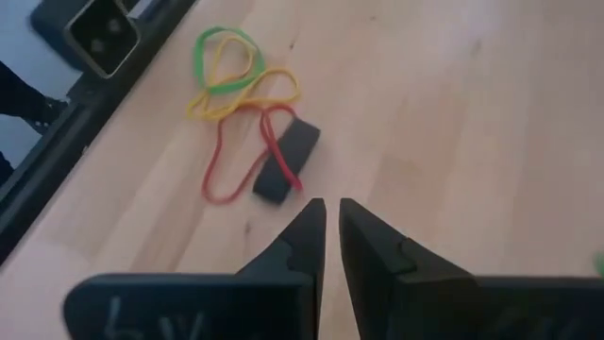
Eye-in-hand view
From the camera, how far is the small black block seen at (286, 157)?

Approximately 192 millimetres.

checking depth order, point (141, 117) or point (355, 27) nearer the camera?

Point (141, 117) sits closer.

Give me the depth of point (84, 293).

Depth: 33 millimetres.

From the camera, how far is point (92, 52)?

It's roughly 191 millimetres from the lens.

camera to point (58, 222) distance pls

It's 188 millimetres away.

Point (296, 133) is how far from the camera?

Depth: 199 millimetres.

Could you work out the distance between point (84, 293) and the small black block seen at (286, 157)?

Just about 161 millimetres.

